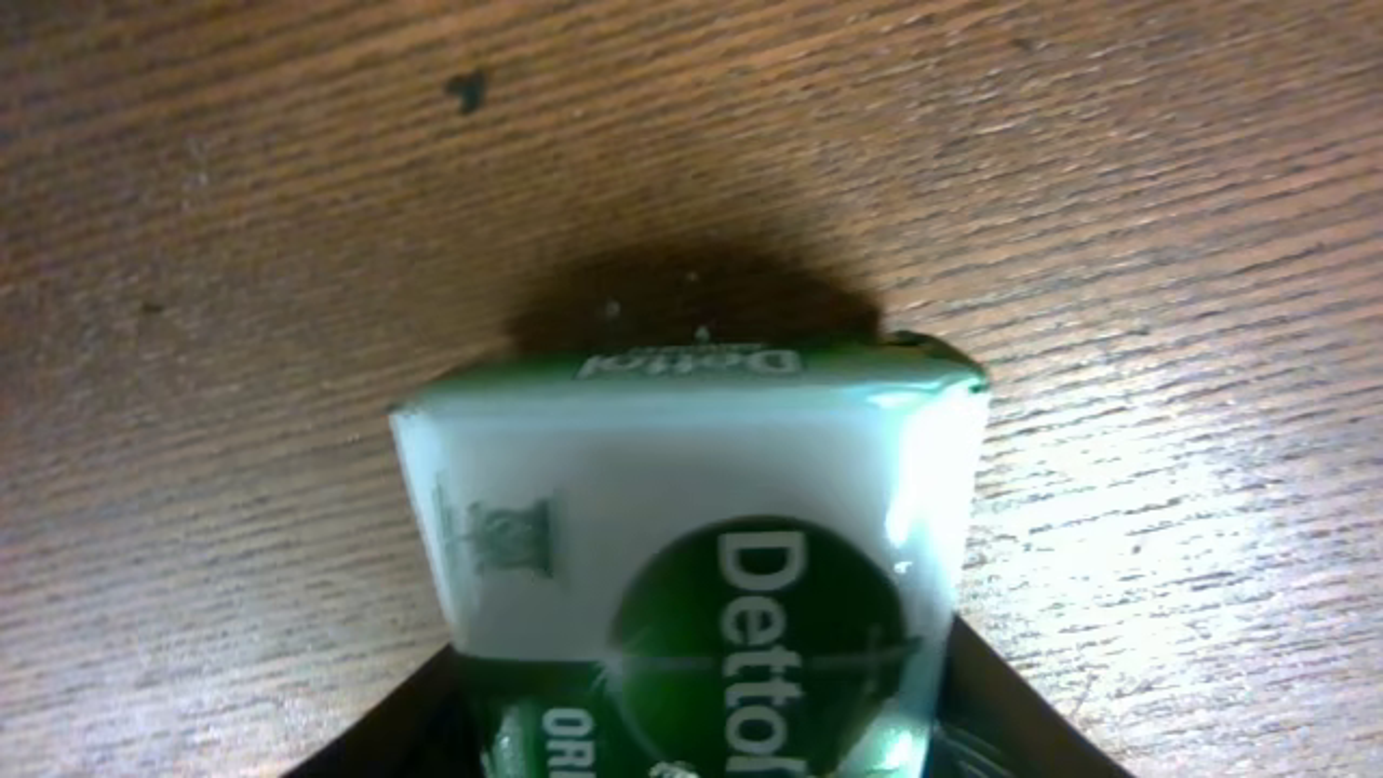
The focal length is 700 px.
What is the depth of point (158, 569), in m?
0.098
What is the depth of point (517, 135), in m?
0.081
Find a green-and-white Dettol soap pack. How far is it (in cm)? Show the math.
Position in the image: (694, 500)
Opposite edges: (428, 556), (960, 556)
Apparent size = 960 - 428 = 532 px
True size ~ 5.1 cm
Distance from the camera = focal length * true size / apparent size = 700 * 5.1 / 532 = 6.7 cm
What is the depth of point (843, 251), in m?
0.084
